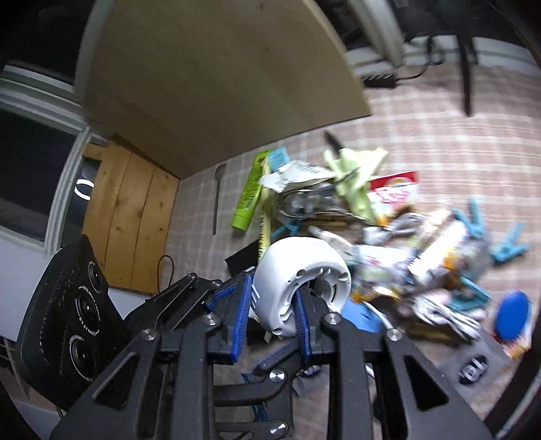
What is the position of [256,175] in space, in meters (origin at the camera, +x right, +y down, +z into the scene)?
(-0.027, -0.085, 0.349)

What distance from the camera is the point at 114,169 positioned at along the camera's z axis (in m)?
0.458

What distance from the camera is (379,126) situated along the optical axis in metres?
0.231

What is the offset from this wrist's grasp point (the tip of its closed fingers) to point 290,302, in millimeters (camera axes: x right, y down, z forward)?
(9, 8, -17)

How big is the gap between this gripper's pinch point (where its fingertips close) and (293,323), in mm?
30

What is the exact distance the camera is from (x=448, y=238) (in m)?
0.147

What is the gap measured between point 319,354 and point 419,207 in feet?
0.641

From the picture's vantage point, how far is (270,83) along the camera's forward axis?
244 mm

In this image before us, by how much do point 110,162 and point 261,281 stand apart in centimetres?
61.1

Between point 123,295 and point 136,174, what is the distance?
36.2 cm

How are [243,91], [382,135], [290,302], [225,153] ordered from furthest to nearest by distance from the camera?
1. [225,153]
2. [243,91]
3. [382,135]
4. [290,302]

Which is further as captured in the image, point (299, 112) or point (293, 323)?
point (299, 112)

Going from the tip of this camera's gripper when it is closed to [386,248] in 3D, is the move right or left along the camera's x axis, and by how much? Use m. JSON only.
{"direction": "right", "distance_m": 0.107}

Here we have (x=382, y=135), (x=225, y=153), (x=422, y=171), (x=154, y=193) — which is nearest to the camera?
(x=422, y=171)

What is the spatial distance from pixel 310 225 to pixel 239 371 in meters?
0.259

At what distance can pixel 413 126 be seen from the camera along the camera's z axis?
198 mm

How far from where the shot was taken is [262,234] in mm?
297

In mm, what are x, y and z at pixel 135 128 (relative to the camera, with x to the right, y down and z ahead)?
(-335, -236, 388)

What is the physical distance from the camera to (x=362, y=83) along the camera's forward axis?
0.834 ft

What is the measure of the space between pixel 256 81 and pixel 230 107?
0.075 metres

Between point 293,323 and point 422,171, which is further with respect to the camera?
point 422,171

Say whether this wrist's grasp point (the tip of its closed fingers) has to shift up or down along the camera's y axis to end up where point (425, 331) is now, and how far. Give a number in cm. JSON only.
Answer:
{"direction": "down", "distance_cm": 6.6}

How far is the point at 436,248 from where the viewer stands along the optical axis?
0.148 m

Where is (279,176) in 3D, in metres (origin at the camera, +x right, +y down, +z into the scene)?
(0.009, -0.060, 0.253)

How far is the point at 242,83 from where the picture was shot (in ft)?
0.832

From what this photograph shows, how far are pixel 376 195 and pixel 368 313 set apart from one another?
4.91 inches
